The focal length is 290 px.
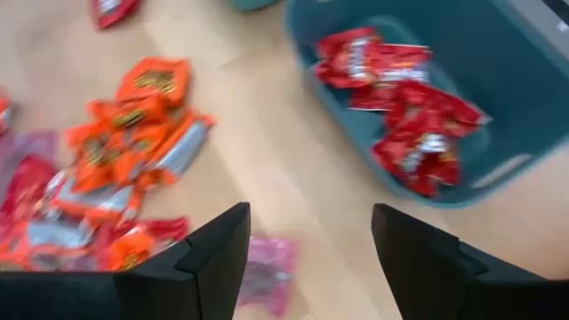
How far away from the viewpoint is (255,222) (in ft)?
0.87

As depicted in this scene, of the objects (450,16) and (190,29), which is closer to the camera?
(450,16)

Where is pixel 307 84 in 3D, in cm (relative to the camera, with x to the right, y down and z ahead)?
(2.4, -7.7, 29.6)

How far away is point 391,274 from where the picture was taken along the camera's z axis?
0.09 m

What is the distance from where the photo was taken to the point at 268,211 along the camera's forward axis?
0.27 meters

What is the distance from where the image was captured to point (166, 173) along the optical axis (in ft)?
0.88

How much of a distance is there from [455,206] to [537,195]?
0.464 ft

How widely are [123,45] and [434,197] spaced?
34.8 centimetres

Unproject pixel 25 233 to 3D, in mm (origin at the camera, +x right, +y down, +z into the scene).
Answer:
(-231, 66, 255)

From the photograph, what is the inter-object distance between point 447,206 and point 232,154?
0.615 ft

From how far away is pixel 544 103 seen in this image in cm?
21.4

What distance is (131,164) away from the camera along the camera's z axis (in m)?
0.25

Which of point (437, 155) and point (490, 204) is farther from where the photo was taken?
point (490, 204)

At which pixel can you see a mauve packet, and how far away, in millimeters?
[266, 267], 252 millimeters

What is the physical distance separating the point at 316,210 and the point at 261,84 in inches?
5.49

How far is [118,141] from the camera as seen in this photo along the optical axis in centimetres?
26.8

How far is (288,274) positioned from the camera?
0.25 metres

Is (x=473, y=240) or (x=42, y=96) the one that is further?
(x=42, y=96)
